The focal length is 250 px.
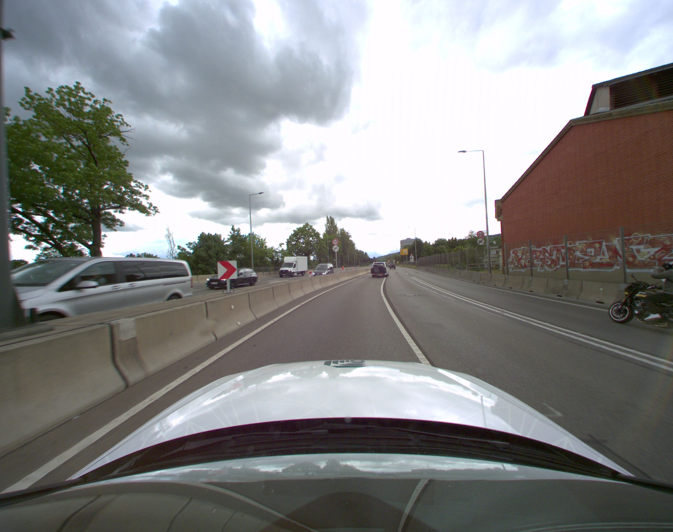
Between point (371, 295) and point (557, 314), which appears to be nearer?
point (557, 314)

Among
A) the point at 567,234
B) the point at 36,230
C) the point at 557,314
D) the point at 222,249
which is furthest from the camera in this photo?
the point at 222,249

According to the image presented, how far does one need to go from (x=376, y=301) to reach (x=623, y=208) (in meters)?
11.6

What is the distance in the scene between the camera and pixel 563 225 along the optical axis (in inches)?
559

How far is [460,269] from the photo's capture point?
2665 centimetres

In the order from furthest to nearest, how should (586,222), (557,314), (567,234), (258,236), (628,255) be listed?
(258,236) > (567,234) > (586,222) > (628,255) > (557,314)

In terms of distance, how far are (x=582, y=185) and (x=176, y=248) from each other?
41414mm

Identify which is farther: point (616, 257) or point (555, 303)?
point (616, 257)

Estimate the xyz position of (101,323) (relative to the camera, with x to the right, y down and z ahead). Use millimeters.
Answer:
(-3019, 729, 3166)

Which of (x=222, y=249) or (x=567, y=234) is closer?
(x=567, y=234)

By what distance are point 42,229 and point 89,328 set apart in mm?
23585

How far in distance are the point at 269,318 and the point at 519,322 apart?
6.84 m

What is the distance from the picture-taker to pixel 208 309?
5294 mm

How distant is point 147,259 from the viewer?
751 cm

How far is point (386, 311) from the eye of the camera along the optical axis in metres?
8.37

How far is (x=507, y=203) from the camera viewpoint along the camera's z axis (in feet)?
62.4

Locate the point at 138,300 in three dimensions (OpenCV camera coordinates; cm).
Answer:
(-560, 98, 696)

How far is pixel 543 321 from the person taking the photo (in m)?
6.81

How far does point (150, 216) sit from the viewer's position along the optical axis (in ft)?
69.5

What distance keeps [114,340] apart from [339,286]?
50.8ft

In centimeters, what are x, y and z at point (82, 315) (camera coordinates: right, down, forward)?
(-405, 79, 395)

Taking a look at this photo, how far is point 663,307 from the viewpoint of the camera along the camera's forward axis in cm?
578

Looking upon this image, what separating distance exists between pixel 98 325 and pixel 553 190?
20.0m
